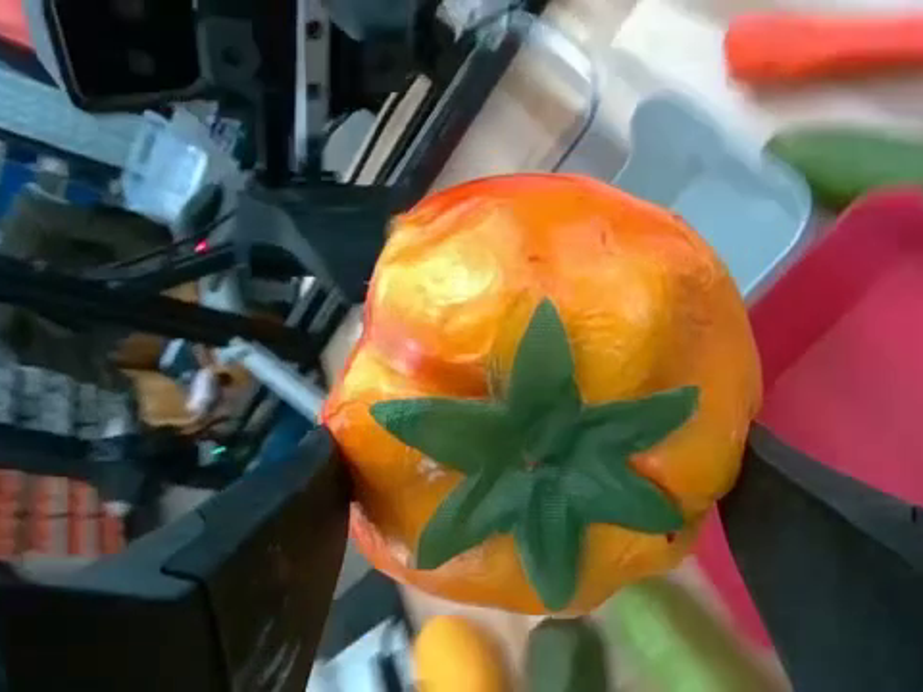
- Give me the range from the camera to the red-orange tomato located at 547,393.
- About 8.6 cm.
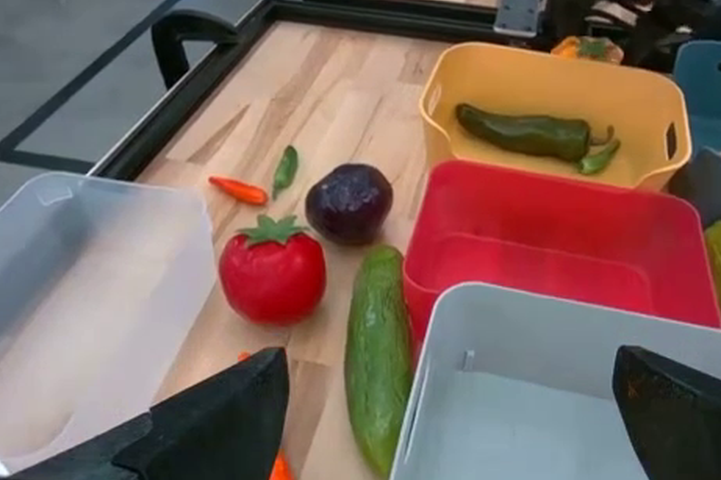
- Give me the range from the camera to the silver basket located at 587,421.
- About 31.1 cm.
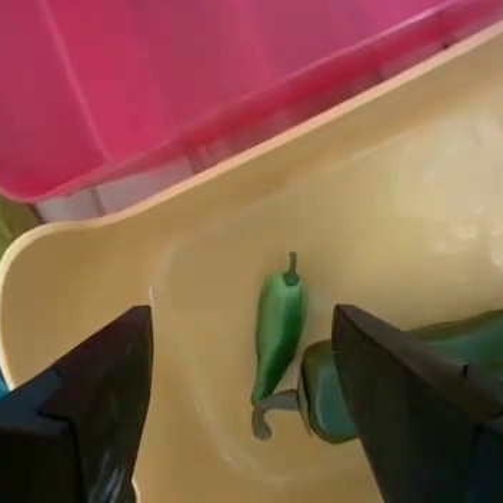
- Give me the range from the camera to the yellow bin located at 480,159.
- About 15.5 cm.
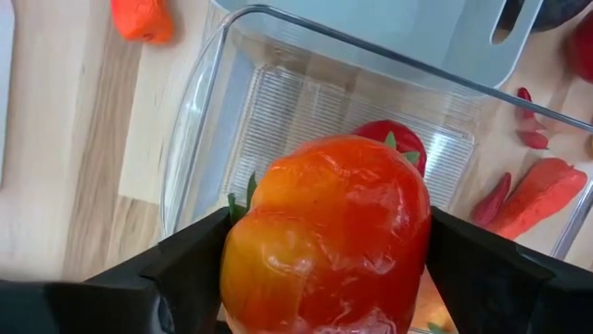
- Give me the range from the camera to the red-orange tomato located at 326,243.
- About 7.6 cm.
